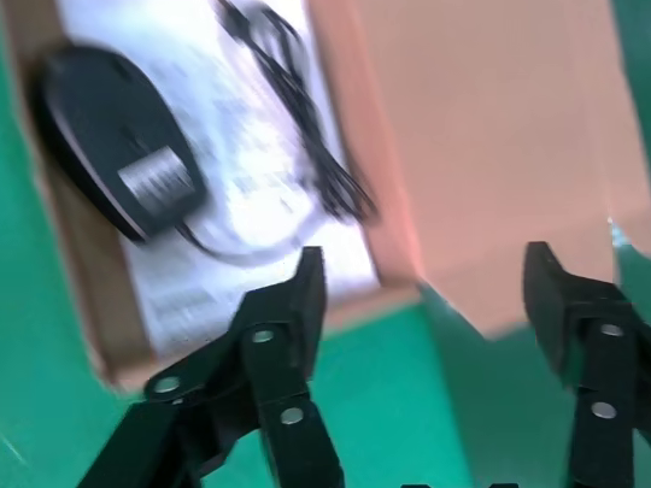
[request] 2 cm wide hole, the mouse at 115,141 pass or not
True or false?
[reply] False.
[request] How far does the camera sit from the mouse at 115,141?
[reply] 0.26 m.
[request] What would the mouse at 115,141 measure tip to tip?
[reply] 0.10 m.
